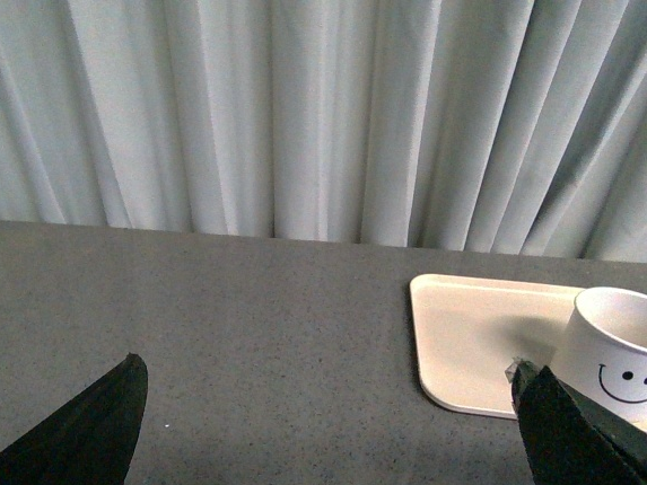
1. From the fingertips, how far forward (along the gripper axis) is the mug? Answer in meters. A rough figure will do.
0.21 m
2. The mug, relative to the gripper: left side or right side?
right
